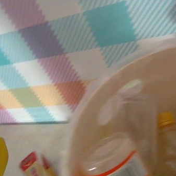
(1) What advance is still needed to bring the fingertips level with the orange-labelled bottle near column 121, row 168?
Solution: 5.9 centimetres.
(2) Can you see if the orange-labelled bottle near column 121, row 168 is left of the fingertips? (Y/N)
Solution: N.
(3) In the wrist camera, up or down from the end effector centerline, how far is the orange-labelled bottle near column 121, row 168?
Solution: Down 8.9 centimetres.
